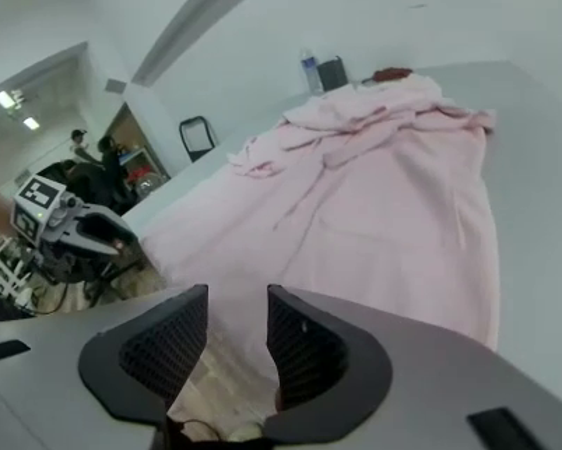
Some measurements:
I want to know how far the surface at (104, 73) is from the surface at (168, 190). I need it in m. 2.038 m
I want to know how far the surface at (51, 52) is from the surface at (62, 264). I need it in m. 2.381 m
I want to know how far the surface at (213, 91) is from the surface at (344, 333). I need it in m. 1.599 m
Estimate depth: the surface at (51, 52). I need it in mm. 775 mm
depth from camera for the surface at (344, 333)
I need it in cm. 7.8 cm
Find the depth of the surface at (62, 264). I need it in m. 0.240 m
